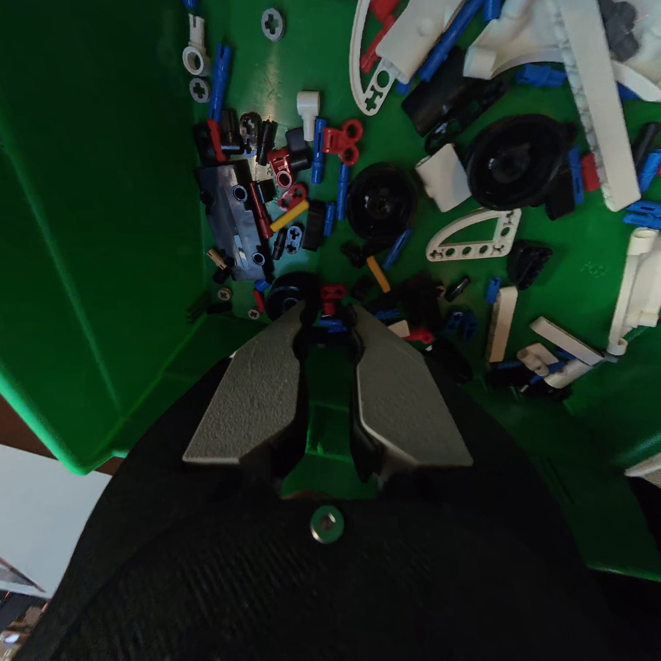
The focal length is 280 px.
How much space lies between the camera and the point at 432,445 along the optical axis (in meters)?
0.07

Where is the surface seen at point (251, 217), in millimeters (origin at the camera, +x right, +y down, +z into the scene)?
(-39, -55, 136)

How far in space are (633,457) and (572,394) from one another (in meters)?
0.04

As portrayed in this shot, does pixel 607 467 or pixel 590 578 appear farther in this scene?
pixel 607 467

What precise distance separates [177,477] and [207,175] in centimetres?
12.4

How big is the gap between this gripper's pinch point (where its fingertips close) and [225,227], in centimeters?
6.6

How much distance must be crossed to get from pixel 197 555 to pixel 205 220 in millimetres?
145

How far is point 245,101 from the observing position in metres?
0.11

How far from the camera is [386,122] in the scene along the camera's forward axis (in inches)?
4.49

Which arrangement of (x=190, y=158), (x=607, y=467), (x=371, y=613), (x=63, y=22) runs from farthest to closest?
(x=607, y=467) > (x=190, y=158) > (x=63, y=22) > (x=371, y=613)

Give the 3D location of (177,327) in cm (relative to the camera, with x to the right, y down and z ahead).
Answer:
(-8.5, -0.1, 15.3)

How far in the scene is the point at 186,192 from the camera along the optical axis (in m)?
0.13

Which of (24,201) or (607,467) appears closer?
(24,201)

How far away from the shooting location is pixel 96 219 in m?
0.09

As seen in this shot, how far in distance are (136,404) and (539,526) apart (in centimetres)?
15.7

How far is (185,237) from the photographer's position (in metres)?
0.14

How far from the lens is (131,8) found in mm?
80

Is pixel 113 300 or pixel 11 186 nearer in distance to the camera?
pixel 11 186

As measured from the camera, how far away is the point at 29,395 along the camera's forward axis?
0.09 metres

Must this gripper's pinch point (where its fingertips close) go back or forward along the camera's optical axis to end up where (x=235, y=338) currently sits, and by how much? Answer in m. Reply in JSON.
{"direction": "forward", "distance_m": 0.022}

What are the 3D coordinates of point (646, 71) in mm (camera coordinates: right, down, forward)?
(107, -88, 94)

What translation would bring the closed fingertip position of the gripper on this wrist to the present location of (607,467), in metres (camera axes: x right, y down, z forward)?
(0.169, 0.099, 0.017)

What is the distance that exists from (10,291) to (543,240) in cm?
20.2

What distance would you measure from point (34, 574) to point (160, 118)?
2.768 ft

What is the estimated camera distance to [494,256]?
139mm

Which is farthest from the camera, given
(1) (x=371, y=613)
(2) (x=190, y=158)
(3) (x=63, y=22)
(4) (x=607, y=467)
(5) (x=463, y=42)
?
(4) (x=607, y=467)

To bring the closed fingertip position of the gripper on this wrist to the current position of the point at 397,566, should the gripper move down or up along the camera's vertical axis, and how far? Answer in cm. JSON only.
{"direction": "down", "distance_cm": 5.3}
